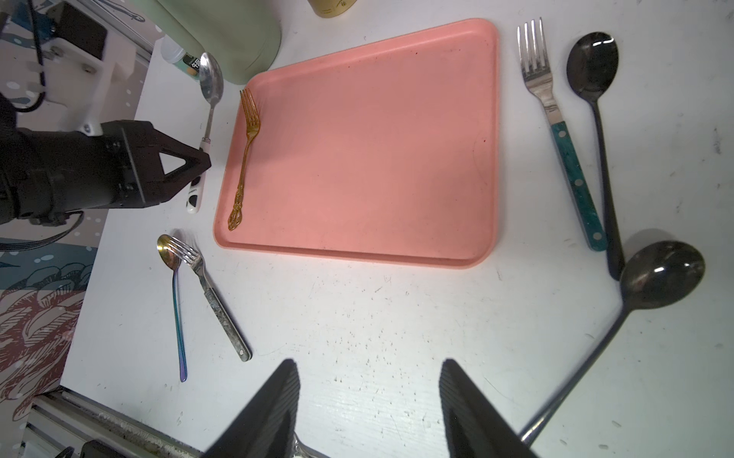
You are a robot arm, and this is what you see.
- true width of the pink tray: 273 millimeters
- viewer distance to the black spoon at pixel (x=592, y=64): 237 millimeters
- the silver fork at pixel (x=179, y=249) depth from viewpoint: 400 millimeters
